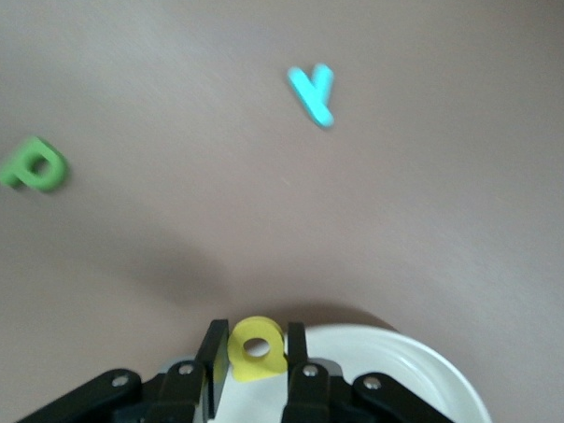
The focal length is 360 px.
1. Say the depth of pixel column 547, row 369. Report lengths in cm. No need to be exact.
24 centimeters.
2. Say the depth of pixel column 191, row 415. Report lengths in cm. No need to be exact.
9 centimeters.
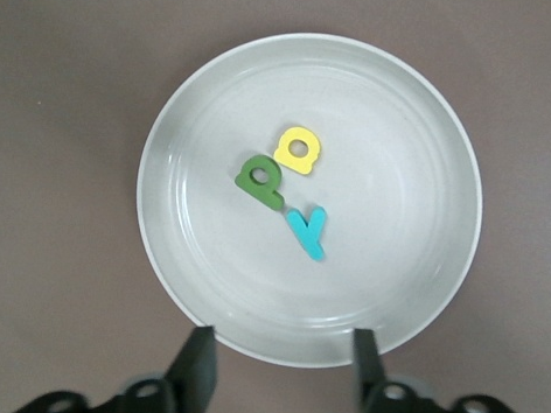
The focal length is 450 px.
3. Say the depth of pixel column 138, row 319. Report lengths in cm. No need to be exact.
32 centimeters.
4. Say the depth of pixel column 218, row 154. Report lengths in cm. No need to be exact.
28 centimeters.
